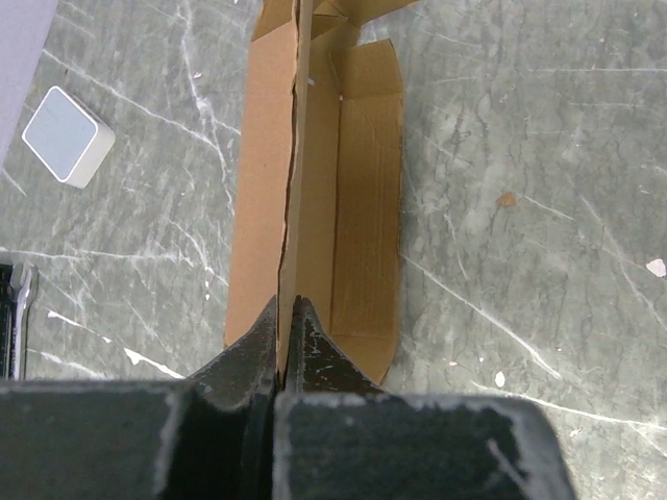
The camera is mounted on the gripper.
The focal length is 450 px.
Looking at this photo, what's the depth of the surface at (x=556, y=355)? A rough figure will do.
Somewhere near 27cm.
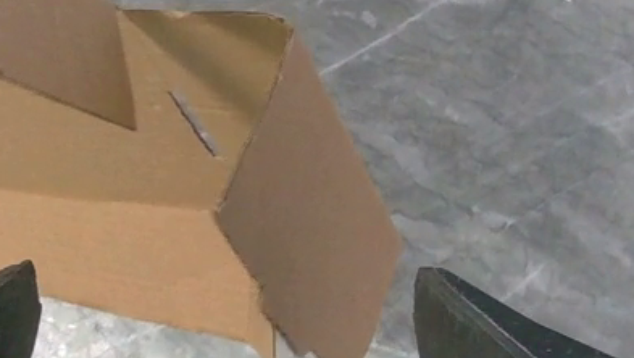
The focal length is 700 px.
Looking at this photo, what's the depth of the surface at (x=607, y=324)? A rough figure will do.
Somewhere near 28cm.
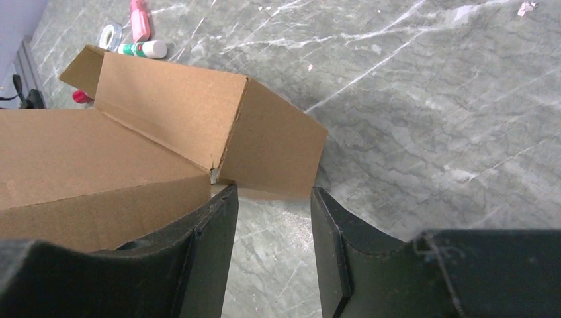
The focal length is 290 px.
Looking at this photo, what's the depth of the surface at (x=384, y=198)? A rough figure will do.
Somewhere near 19cm.
